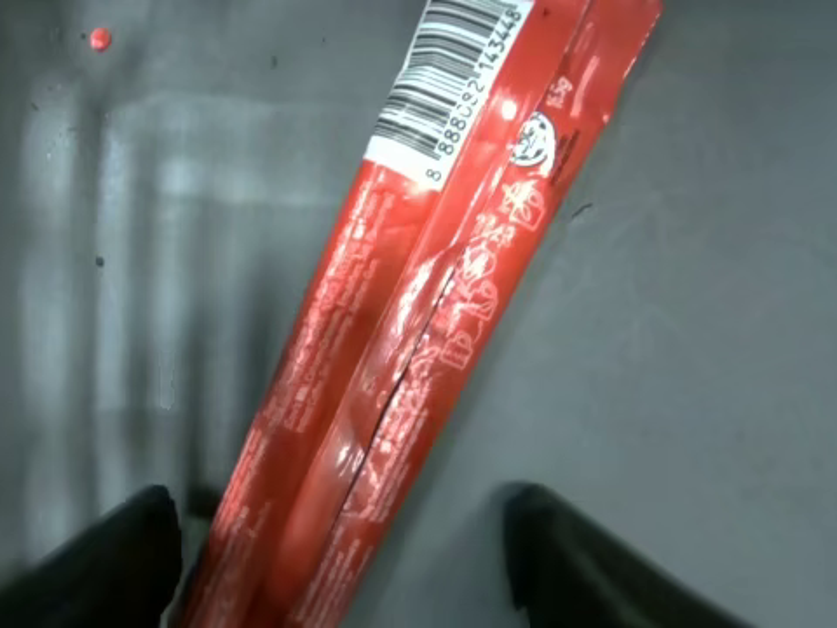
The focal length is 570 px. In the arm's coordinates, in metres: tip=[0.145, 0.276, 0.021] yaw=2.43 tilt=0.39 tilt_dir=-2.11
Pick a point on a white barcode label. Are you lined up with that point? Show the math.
White barcode label: at (466, 34)
Spot straight below the gripper: (345, 515)
Error right in the image ≈ 0.017 m
Error up in the image ≈ 0.074 m
Image right, in the arm's axes = (cos(yaw), sin(yaw)) = (cos(2.43), sin(2.43)) = (-0.757, 0.653)
Image up, in the arm's axes = (-sin(yaw), cos(yaw)) = (-0.653, -0.757)
Move = error right × image right + error up × image up = 0.017 × (-0.757, 0.653) + 0.074 × (-0.653, -0.757) = (-0.061, -0.045) m
Goal = tip + move = (0.145, 0.276) + (-0.061, -0.045) = (0.084, 0.231) m
Distance to move = √((-0.061)² + (-0.045)²) = 0.076 m
Lined up (within 0.02 m)? 0.076 ≥ 0.02, so no
